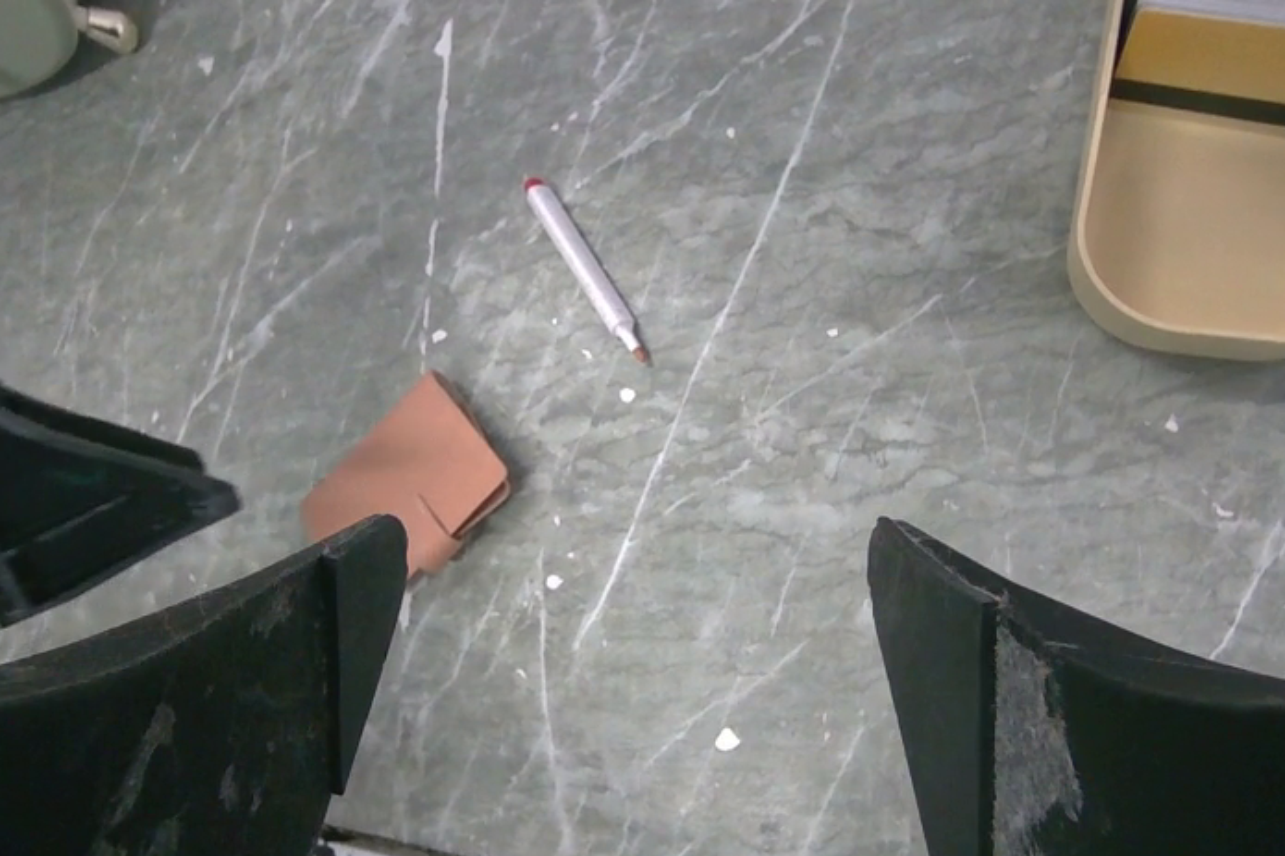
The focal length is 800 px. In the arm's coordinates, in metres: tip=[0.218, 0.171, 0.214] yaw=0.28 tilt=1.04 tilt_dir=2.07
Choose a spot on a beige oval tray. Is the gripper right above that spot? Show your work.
Beige oval tray: pixel (1252, 230)
Where the gripper would land: (823, 545)
Gap right in the picture ≈ 0.163 m
Gap up in the picture ≈ 0.117 m
Picture right, in the arm's axes = (cos(yaw), sin(yaw)) = (cos(0.28), sin(0.28)) = (0.961, 0.276)
Picture up, in the arm's axes = (-sin(yaw), cos(yaw)) = (-0.276, 0.961)
Move = gap right · picture right + gap up · picture up = 0.163 · (0.961, 0.276) + 0.117 · (-0.276, 0.961) = (0.124, 0.157) m
New position = tip + move = (0.218, 0.171) + (0.124, 0.157) = (0.342, 0.328) m
Distance to move = √(0.124² + 0.157²) = 0.200 m
Lined up (within 0.02 m)? 0.200 ≥ 0.02, so no
